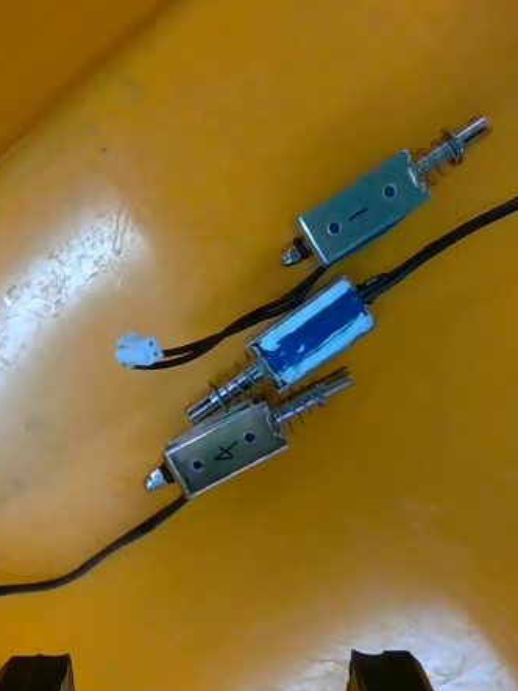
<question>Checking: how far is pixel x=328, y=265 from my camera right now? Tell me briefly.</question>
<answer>Close to 156 mm.</answer>
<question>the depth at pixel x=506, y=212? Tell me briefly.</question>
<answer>It's about 164 mm away.</answer>
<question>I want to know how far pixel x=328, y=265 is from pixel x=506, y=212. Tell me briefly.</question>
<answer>49 mm</answer>
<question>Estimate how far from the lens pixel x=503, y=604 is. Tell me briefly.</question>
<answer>180 mm.</answer>
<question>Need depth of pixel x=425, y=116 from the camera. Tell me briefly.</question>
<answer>Somewhere near 161 mm.</answer>
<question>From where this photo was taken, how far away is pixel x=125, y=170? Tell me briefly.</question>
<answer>159 mm, roughly.</answer>
